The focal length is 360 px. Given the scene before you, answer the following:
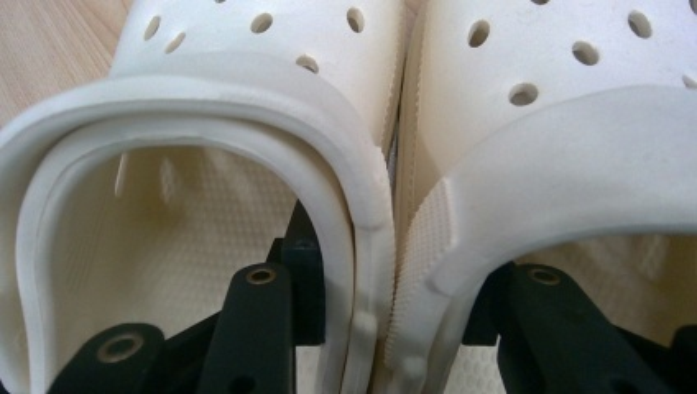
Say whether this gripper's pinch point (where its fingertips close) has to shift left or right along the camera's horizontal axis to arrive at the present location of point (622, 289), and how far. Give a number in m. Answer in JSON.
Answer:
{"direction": "right", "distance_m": 0.090}

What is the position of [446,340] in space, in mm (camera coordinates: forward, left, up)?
(73, -20, -30)

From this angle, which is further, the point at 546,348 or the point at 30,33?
the point at 30,33

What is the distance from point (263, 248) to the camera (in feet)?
0.51

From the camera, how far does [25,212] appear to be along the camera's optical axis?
3.00 inches

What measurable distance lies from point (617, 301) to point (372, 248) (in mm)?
109

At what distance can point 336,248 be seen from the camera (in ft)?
0.24

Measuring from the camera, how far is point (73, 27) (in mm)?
193

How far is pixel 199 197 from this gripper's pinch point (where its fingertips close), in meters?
0.09

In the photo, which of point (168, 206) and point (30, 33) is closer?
point (168, 206)

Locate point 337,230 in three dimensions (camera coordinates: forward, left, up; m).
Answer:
(0.072, 0.002, -0.007)

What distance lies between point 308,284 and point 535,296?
44mm

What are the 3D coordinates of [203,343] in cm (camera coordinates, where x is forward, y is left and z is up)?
(6.4, 2.6, -2.6)

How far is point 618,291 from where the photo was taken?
128mm

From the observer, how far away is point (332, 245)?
0.07m

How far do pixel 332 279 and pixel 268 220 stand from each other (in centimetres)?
9.1

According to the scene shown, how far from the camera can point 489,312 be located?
77 mm

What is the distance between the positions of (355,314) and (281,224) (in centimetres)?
8.7

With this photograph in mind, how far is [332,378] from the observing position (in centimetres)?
8.4

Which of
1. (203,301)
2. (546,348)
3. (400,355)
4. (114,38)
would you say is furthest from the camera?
(114,38)

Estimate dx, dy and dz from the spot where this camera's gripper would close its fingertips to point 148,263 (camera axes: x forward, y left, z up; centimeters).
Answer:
(3.0, 8.9, -2.0)

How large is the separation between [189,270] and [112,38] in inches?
5.23

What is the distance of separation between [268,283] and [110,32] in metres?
0.20

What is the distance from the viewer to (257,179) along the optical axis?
0.537ft

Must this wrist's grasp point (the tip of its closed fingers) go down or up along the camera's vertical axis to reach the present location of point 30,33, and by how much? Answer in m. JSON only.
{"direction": "up", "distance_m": 0.096}

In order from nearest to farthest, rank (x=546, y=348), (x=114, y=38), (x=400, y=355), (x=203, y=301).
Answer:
(x=546, y=348)
(x=400, y=355)
(x=203, y=301)
(x=114, y=38)

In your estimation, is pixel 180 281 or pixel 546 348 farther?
pixel 180 281
